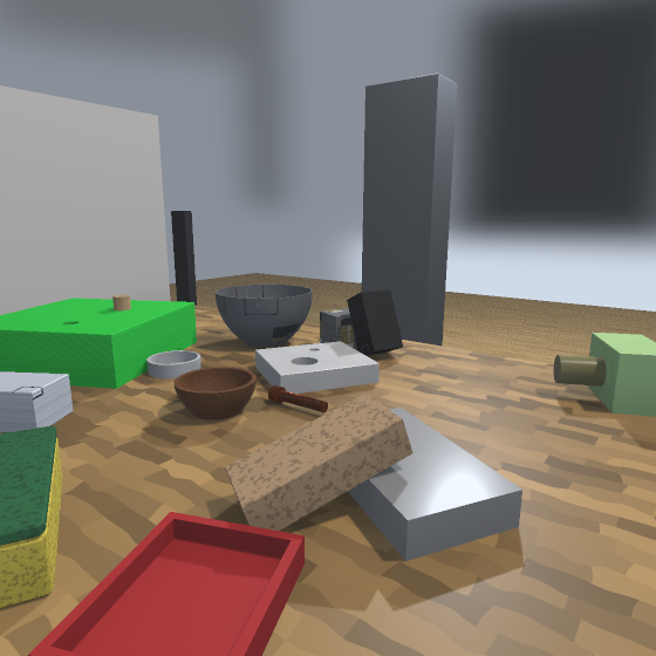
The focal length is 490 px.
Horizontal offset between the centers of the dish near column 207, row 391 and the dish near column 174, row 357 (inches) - 5.2 inches
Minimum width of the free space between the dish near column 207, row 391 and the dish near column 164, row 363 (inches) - 2.8 inches
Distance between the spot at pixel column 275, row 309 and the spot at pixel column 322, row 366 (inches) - 5.3 inches
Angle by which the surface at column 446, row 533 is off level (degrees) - 90°
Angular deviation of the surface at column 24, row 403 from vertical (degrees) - 0°
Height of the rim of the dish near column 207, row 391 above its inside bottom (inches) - 0.9 inches
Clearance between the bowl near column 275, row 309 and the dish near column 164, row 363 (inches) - 2.8 inches
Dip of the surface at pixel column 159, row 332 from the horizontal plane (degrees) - 90°
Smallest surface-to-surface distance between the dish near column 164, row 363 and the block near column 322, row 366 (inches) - 2.4 inches
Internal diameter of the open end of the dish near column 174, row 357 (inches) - 2.0 inches
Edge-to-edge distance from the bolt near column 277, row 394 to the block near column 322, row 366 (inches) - 0.3 inches
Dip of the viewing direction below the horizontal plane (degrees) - 13°
